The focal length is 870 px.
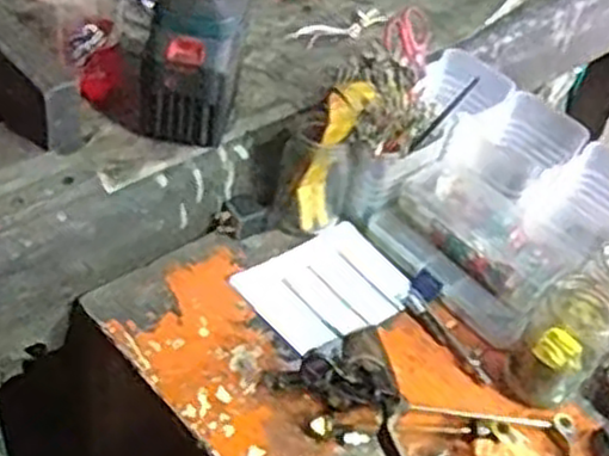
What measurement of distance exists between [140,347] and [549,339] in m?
0.328

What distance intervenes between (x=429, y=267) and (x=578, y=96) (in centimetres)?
66.0

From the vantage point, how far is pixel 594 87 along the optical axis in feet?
4.403

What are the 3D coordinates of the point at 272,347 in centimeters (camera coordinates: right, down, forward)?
(-2.7, 10.0, 72.4)

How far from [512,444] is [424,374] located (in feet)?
0.297

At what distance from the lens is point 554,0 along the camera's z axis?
1.084 metres

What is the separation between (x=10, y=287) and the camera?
67.6cm

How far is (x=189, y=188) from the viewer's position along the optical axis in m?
0.766

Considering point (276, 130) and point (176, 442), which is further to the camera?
point (176, 442)

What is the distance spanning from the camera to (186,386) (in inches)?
26.66

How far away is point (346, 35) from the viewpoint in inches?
36.69

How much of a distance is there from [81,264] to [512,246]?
14.97 inches

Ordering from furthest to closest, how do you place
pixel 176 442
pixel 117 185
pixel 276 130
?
pixel 176 442
pixel 276 130
pixel 117 185

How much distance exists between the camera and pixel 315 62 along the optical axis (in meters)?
0.903

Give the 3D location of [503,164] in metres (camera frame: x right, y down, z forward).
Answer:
(0.181, -0.058, 0.818)

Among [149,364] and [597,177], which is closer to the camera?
[149,364]

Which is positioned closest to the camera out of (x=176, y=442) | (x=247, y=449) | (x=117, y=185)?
(x=247, y=449)

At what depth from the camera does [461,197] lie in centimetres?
83.2

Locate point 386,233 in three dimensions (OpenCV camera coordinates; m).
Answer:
(0.076, 0.005, 0.822)

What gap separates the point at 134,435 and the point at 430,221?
386mm

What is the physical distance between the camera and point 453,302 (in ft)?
2.560

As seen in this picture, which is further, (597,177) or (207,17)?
(597,177)

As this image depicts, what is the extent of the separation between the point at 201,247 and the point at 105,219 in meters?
0.104
